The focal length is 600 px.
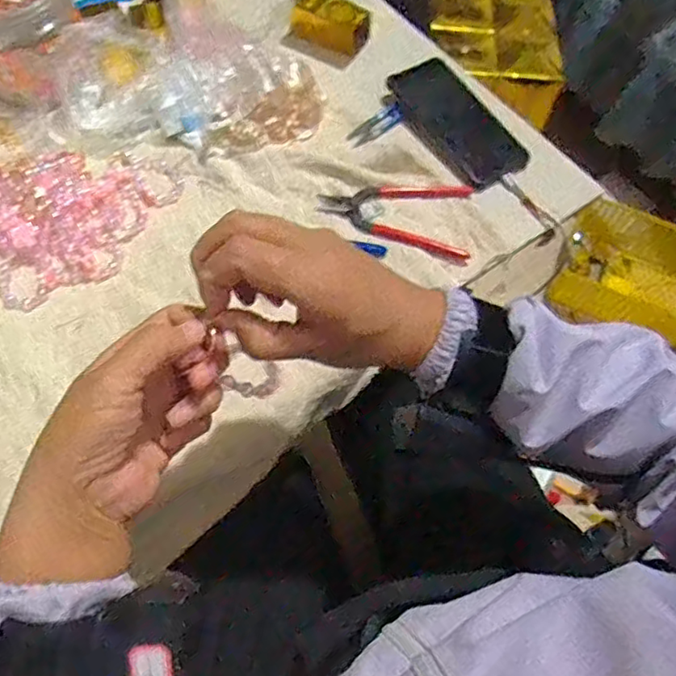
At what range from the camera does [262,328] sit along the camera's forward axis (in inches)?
12.74

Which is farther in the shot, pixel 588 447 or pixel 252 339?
pixel 588 447

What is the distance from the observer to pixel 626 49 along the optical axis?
3.666ft

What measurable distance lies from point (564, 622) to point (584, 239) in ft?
3.57

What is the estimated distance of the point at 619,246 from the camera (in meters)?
1.19

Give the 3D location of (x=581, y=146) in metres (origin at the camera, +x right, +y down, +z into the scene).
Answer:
(0.557, -0.438, 1.380)

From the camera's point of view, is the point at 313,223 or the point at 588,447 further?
the point at 313,223

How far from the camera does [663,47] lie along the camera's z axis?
104.7cm

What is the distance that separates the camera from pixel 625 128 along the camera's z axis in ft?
4.03

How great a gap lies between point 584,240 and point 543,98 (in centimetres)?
34.8

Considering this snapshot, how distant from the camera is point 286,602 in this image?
45.5 cm

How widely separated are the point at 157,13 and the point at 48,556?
56.6 cm

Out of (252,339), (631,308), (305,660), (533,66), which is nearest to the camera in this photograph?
(252,339)

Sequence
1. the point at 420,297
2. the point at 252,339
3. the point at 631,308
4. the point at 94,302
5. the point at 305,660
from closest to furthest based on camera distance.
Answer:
1. the point at 252,339
2. the point at 420,297
3. the point at 305,660
4. the point at 94,302
5. the point at 631,308

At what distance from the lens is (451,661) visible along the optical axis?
0.22 m

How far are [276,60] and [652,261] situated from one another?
88.7 centimetres

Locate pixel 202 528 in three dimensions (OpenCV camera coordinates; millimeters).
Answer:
(-105, 148, 467)

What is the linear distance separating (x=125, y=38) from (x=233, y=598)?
51.6cm

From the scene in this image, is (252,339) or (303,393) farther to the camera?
(303,393)

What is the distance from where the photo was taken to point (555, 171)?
2.066ft

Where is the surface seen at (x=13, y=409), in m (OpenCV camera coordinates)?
(-0.249, 0.054, 0.463)

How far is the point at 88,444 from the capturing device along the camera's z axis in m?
0.28

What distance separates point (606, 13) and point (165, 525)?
3.758 ft
